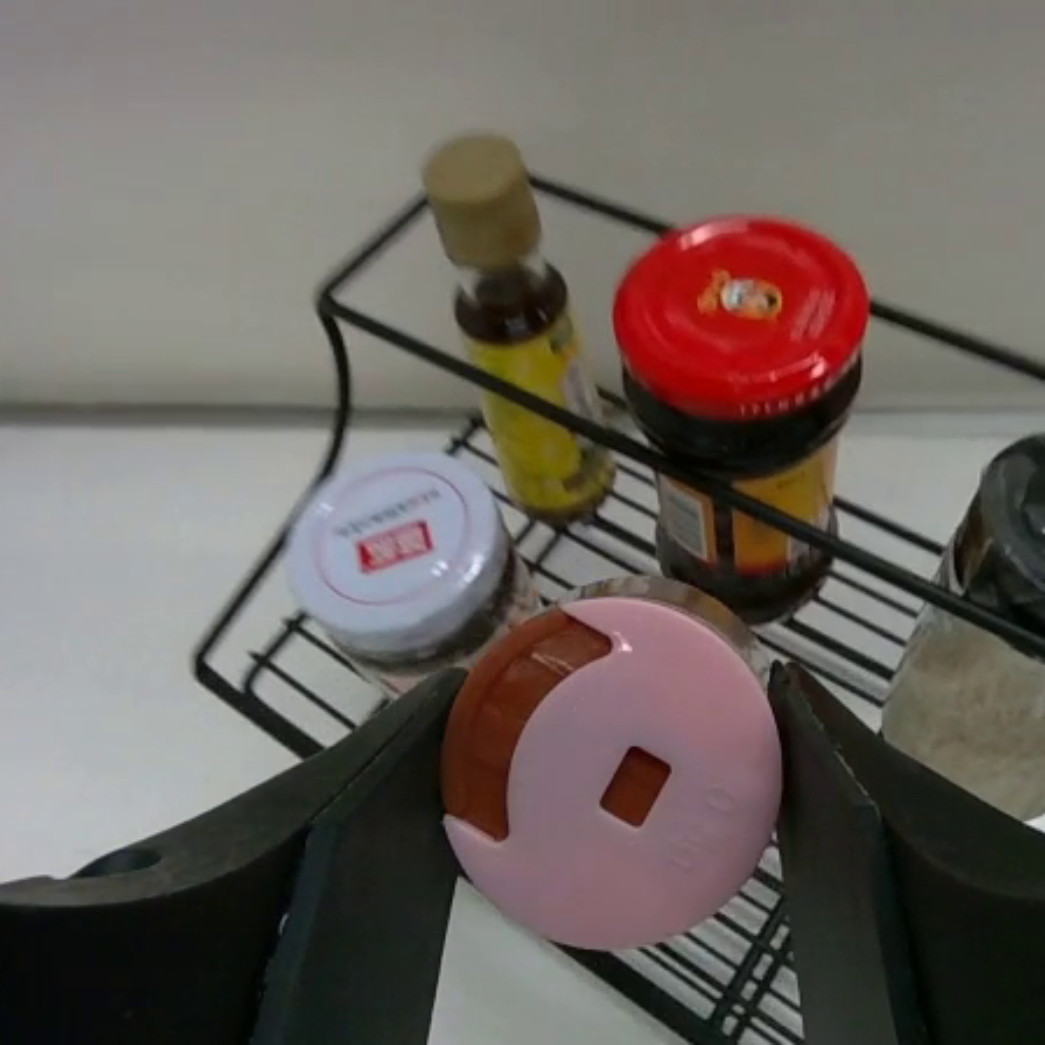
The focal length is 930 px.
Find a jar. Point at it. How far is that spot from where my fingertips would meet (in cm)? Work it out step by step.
Where the fingertips would meet: pixel (623, 686), depth ≈ 14.9 cm
Jar: pixel (404, 565), depth ≈ 25.4 cm
Ahead = object depth - fingertip depth = 25.4 - 14.9 = 10.5 cm
Right of the fingertips ≈ -6.4 cm
Down from the fingertips ≈ -1.9 cm
Total distance = √(ahead² + right² + down²) = √(10.5² + (-6.4)² + (-1.9)²) = 12.4 cm
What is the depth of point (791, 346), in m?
0.224
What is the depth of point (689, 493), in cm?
26.9
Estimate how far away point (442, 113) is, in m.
0.429
